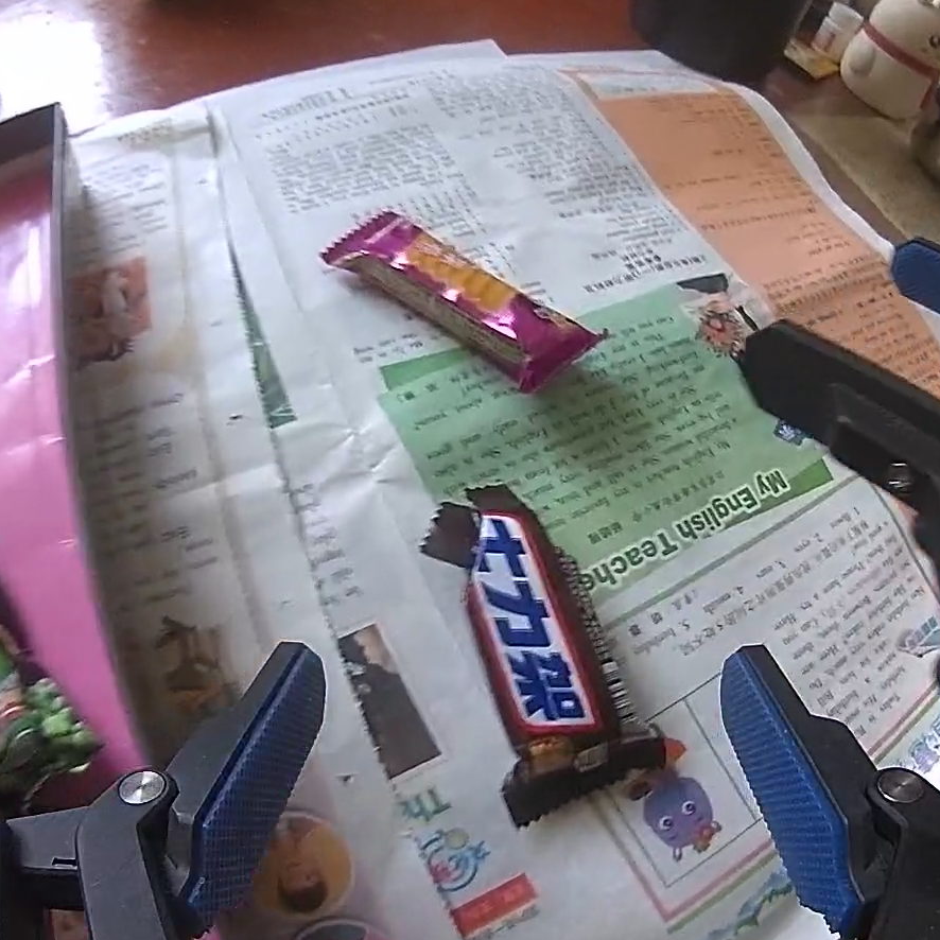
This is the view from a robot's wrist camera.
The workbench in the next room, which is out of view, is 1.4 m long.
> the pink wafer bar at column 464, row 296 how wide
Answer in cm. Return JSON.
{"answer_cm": 2.3}
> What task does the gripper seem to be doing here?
Picking up wrapped snack bars
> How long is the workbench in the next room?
The workbench in the next room is 1.4 m long.
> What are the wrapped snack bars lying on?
Sheets of printed newspaper
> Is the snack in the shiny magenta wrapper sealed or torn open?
It looks sealed, with both crimped ends intact.
